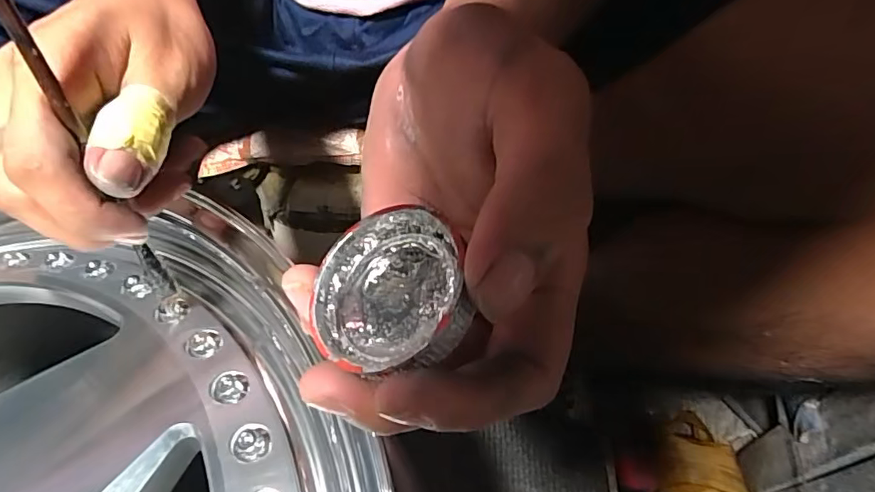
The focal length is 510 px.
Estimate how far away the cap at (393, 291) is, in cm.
13.3
